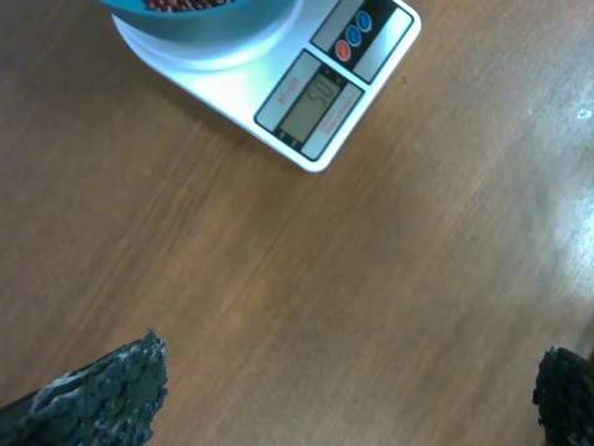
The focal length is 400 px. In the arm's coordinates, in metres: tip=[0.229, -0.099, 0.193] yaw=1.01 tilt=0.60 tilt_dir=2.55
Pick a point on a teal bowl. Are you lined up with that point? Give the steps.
Teal bowl: at (218, 25)
Going straight down, the gripper lands at: (350, 308)
Offset right in the image ~ -0.080 m
Offset up in the image ~ 0.169 m
Image right, in the arm's axes = (cos(yaw), sin(yaw)) = (cos(1.01), sin(1.01)) = (0.532, 0.847)
Image up, in the arm's axes = (-sin(yaw), cos(yaw)) = (-0.847, 0.532)
Move = offset right * image right + offset up * image up = -0.080 * (0.532, 0.847) + 0.169 * (-0.847, 0.532) = (-0.186, 0.022) m
Target = tip + move = (0.229, -0.099) + (-0.186, 0.022) = (0.043, -0.077) m
Length of the move = sqrt((-0.186)**2 + 0.022**2) = 0.187 m
Lined up (within 0.02 m)? 0.187 >= 0.02, so no
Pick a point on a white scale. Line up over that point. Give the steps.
White scale: at (292, 82)
Going straight down, the gripper lands at: (350, 308)
Offset right in the image ~ -0.045 m
Offset up in the image ~ 0.165 m
Image right, in the arm's axes = (cos(yaw), sin(yaw)) = (cos(1.01), sin(1.01)) = (0.532, 0.847)
Image up, in the arm's axes = (-sin(yaw), cos(yaw)) = (-0.847, 0.532)
Move = offset right * image right + offset up * image up = -0.045 * (0.532, 0.847) + 0.165 * (-0.847, 0.532) = (-0.164, 0.050) m
Target = tip + move = (0.229, -0.099) + (-0.164, 0.050) = (0.065, -0.049) m
Length of the move = sqrt((-0.164)**2 + 0.050**2) = 0.171 m
Lined up already (within 0.02 m)? 0.171 >= 0.02, so no
